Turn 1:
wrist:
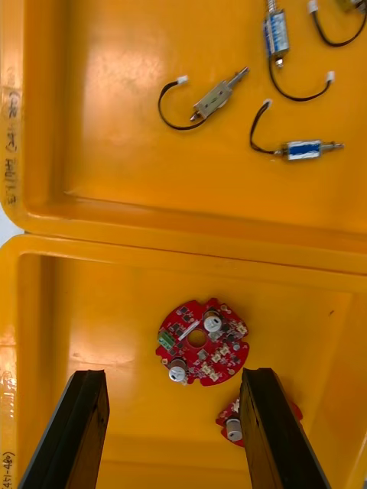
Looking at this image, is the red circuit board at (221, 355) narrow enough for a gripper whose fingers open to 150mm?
Yep
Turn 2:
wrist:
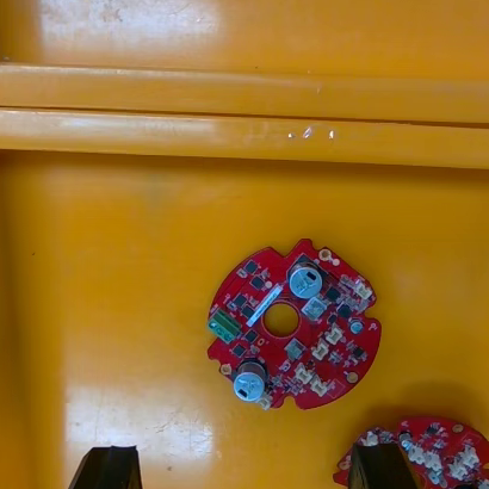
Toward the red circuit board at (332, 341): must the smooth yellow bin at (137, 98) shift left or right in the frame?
Right
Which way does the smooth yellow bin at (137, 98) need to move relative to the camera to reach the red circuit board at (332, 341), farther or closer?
Farther
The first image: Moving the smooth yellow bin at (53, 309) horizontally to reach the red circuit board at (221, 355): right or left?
Right
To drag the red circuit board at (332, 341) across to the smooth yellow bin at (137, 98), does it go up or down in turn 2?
Up
